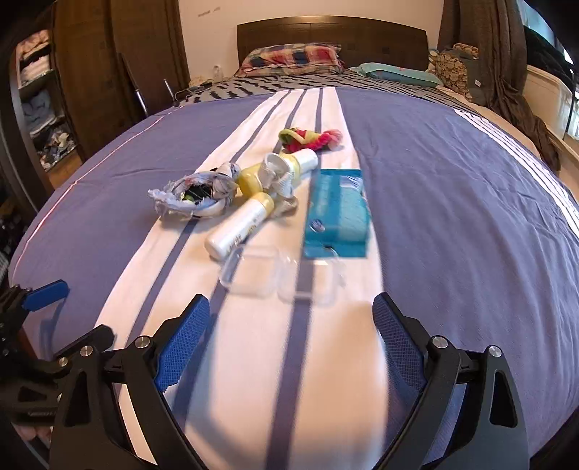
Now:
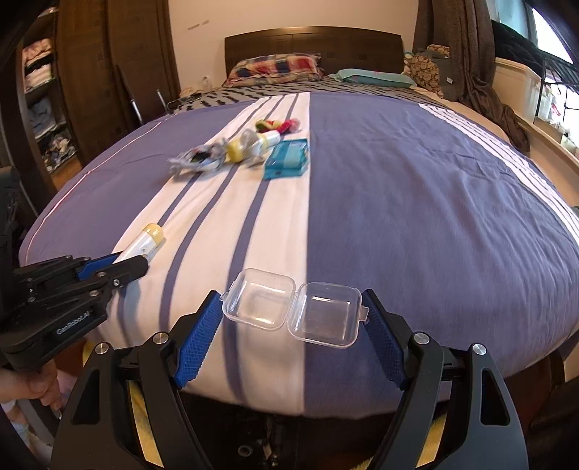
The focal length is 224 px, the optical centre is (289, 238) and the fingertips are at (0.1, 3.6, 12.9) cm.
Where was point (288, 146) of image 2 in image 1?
[340, 189]
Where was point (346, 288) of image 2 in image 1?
out of view
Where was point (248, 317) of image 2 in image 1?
out of view
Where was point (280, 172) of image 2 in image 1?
[332, 246]
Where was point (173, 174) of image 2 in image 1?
[159, 213]
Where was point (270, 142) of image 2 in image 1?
[304, 167]
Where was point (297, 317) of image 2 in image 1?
out of view
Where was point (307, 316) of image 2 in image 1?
out of view
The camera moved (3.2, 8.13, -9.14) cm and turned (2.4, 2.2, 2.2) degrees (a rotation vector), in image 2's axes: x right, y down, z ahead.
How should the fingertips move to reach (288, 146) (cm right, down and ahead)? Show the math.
In image 1: (340, 189)
Lens distortion: too large to triangulate
Depth by eye ≈ 26.2 cm
Right of the camera ≈ 0.0 cm
Down from the camera ≈ -11.5 cm
From the fingertips = (right, down, depth) − fingertips = (0.0, -11.5, 26.2) − (0.1, 3.6, 12.9) = (-0.1, -15.1, 13.3) cm
Between the fingers? no
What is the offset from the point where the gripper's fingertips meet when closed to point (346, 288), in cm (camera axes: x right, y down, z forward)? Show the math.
In image 1: out of view, so can't triangulate
Depth by eye ≈ 12.2 cm
Right of the camera ≈ 3.3 cm
Down from the camera ≈ 2.9 cm
From the fingertips = (right, down, depth) − fingertips = (3.3, 2.9, 12.2) − (0.1, 3.6, 12.9) = (3.2, -0.7, -0.7) cm
Between the fingers? maybe
